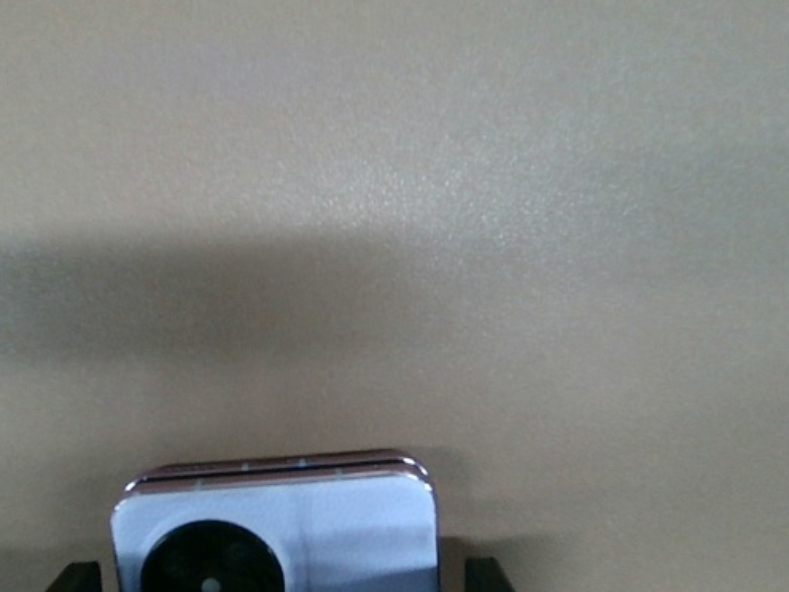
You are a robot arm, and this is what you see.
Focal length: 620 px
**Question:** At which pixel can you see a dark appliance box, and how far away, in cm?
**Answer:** I don't see any dark appliance box in this image.

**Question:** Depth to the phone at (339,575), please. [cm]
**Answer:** Its depth is about 14.1 centimetres.

